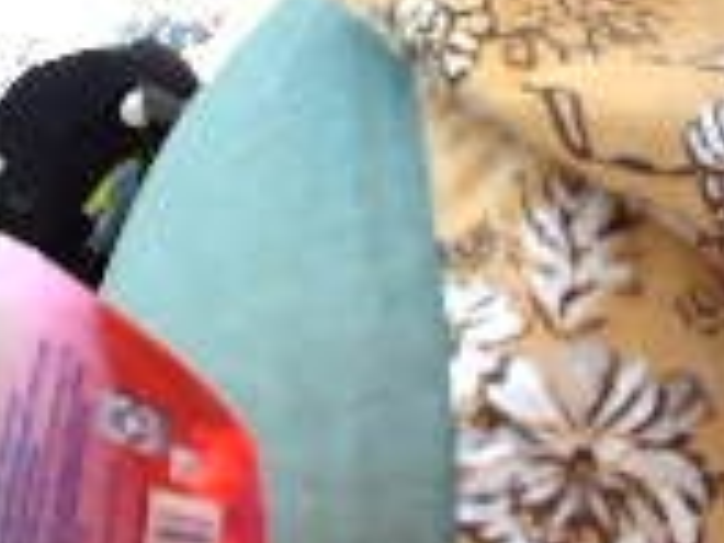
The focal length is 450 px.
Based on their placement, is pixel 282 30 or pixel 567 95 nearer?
pixel 567 95

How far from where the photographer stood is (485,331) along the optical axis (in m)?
0.136

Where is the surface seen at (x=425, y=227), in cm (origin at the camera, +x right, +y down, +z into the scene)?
(2.4, -1.7, 17.0)

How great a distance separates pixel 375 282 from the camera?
170mm

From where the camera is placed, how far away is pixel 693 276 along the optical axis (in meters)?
0.113

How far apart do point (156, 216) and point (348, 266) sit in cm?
16.3

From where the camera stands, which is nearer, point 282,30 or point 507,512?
point 507,512

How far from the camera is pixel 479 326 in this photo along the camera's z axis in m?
0.138

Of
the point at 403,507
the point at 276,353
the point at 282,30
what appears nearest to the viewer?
the point at 403,507

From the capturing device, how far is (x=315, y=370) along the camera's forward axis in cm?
16.6

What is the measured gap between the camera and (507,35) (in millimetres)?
146

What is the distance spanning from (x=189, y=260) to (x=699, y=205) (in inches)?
8.96

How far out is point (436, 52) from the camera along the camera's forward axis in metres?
0.162

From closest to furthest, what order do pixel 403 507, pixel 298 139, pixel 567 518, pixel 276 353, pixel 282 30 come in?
1. pixel 567 518
2. pixel 403 507
3. pixel 276 353
4. pixel 298 139
5. pixel 282 30

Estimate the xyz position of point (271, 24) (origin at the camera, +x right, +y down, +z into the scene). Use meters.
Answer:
(-0.069, -0.197, 0.319)

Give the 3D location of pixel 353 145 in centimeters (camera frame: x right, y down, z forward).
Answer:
(-0.3, -6.0, 20.8)

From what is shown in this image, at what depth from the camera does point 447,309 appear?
0.149 metres

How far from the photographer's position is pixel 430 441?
13.3 centimetres

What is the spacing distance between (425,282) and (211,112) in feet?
0.732

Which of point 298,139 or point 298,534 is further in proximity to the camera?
point 298,139

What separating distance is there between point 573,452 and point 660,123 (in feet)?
0.295

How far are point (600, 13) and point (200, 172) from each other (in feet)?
0.773

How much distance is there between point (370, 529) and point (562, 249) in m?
0.107
